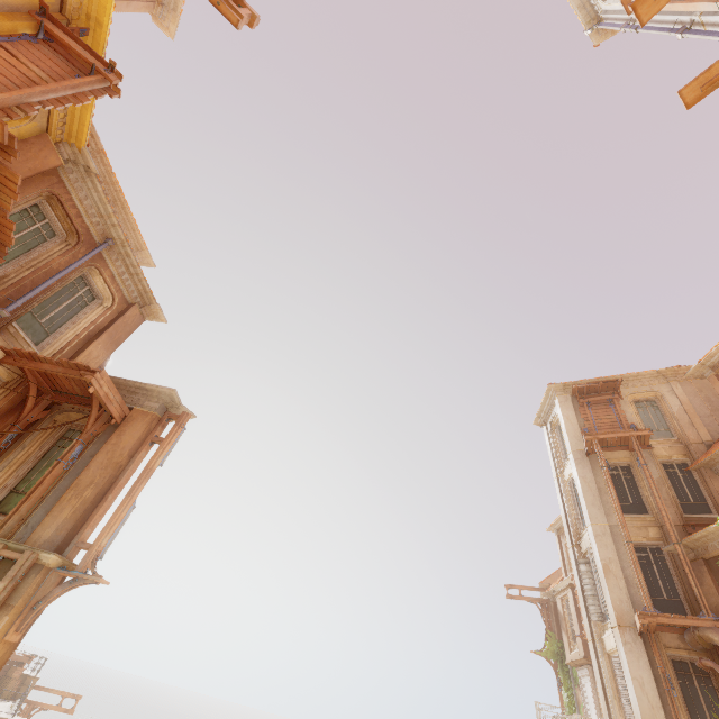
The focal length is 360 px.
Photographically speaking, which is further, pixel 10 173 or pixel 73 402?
pixel 73 402

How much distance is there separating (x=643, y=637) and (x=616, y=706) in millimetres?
3116

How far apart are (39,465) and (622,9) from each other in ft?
73.1

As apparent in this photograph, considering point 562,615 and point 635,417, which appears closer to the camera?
point 635,417

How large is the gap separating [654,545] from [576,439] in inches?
217

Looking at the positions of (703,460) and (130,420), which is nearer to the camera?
(130,420)

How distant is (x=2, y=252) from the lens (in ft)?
25.4

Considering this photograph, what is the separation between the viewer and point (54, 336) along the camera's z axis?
1083 cm

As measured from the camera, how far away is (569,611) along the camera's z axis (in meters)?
24.6

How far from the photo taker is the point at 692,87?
593 centimetres

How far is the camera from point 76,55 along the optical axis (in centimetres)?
755

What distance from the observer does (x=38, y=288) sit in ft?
31.8

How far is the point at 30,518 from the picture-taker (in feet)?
27.3

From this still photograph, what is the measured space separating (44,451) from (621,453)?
23.6 m

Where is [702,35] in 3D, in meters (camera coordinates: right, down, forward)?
(7.36, -6.95, 7.71)

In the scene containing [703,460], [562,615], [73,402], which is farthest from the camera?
[562,615]

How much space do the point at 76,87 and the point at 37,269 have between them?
5169mm

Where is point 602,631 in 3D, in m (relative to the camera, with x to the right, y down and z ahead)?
(10.40, 11.65, 15.38)

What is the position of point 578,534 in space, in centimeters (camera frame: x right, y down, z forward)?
(1105, 884, 1819)

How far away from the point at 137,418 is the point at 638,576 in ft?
59.5

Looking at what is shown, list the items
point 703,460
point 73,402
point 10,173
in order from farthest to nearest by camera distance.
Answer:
1. point 703,460
2. point 73,402
3. point 10,173

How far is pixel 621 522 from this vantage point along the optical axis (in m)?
16.1

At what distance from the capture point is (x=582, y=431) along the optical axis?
64.4 ft
